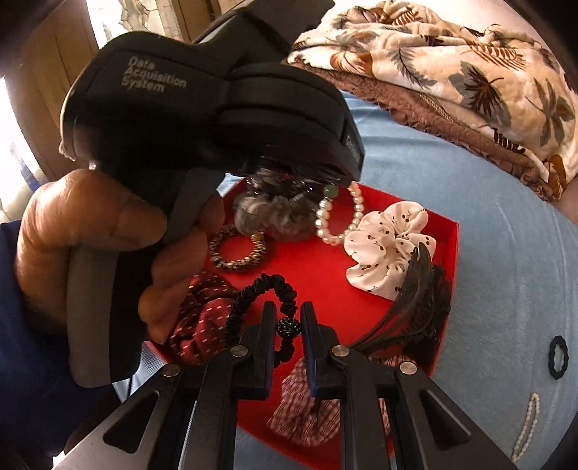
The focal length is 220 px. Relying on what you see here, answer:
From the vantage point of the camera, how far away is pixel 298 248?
0.693 feet

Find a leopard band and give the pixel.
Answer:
(237,249)

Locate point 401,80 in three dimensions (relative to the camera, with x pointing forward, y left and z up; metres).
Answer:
(0.306, -0.236, 0.342)

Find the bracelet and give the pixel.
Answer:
(337, 216)

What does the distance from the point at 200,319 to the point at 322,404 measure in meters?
0.10

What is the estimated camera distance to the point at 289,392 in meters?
0.11

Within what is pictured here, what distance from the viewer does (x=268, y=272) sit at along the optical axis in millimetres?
200

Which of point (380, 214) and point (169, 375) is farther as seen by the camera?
point (380, 214)

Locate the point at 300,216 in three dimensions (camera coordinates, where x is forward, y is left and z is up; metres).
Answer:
(0.204, -0.014, 0.031)

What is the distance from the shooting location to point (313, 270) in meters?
0.20

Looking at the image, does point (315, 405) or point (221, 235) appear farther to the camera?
point (221, 235)

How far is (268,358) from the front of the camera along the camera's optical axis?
0.257 ft

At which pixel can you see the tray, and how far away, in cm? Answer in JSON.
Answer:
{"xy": [451, 246], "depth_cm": 16.7}

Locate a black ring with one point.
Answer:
(557,355)

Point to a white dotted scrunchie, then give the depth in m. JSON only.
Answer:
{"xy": [390, 246], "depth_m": 0.172}

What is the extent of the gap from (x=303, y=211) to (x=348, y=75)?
466mm

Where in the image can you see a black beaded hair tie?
[263,289]

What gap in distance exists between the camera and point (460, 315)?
15.1cm

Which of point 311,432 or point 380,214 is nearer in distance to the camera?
point 311,432

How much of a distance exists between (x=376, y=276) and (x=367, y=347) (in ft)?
0.20

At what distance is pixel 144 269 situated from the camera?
0.07 m

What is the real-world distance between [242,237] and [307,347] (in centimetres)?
15.9

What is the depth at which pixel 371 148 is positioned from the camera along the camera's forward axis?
31.1cm
